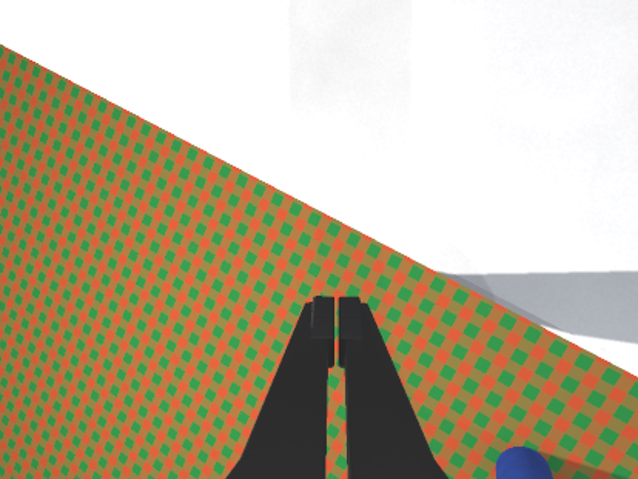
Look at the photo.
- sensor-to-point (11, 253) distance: 114 centimetres.
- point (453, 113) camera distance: 12 centimetres.
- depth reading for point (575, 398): 70 centimetres.
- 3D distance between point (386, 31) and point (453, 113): 3 centimetres.
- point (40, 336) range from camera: 111 centimetres.
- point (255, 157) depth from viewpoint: 14 centimetres.
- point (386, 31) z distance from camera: 13 centimetres.
